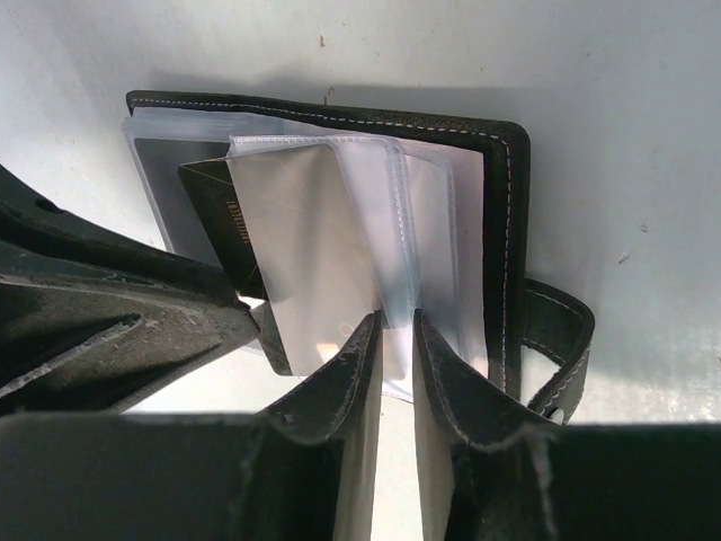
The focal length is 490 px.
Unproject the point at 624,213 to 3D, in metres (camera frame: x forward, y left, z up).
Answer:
(0.099, -0.056, 0.012)

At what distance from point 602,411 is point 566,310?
0.115 ft

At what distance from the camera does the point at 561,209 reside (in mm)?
107

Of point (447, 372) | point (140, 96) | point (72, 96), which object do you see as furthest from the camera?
point (72, 96)

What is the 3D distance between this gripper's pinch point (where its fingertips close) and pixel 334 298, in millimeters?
22

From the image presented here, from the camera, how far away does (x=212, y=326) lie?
0.536ft

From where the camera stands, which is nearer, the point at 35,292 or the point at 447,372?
the point at 447,372

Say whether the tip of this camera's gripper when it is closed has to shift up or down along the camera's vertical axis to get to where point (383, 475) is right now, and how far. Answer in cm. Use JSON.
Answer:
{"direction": "down", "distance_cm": 7.7}

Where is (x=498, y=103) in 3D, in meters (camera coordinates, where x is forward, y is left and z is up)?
(0.105, -0.031, 0.037)

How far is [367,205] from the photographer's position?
13.1cm

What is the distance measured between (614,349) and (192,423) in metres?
0.111

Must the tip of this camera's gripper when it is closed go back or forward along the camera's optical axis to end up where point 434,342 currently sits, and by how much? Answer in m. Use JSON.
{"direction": "back", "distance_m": 0.033}

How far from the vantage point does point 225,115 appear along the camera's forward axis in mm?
155

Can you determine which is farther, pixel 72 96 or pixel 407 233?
pixel 72 96

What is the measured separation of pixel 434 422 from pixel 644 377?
0.239 ft

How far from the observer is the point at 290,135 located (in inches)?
5.36

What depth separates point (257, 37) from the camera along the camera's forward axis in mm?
142

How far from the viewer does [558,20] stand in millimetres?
90

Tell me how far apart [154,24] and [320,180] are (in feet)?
0.293

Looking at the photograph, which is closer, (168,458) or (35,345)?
(168,458)

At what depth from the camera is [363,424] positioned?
0.248 ft

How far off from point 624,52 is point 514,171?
0.098 ft

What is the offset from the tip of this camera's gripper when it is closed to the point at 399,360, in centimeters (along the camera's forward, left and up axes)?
(0.9, -0.2, -1.2)

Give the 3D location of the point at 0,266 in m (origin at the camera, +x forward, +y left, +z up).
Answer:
(0.140, 0.098, 0.001)

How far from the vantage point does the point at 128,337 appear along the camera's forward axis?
0.159 m

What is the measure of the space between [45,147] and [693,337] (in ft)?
1.045

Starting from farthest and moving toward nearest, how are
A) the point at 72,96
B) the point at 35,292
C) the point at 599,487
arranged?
1. the point at 72,96
2. the point at 35,292
3. the point at 599,487
